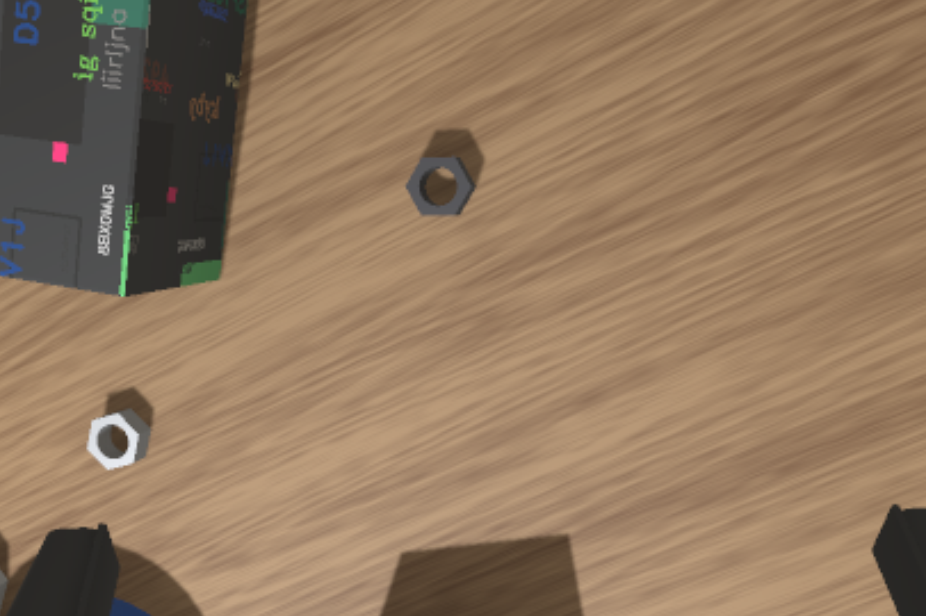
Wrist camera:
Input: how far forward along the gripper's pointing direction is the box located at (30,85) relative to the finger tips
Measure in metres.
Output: 0.117 metres
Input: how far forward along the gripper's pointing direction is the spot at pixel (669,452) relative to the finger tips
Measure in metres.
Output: 0.085 metres
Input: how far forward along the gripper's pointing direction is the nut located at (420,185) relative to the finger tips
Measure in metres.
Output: 0.126 metres
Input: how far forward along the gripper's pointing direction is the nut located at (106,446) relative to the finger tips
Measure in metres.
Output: 0.108 metres
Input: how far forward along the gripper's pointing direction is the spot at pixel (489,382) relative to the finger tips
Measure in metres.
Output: 0.102 metres
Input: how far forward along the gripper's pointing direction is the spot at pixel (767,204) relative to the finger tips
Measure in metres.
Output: 0.112 metres
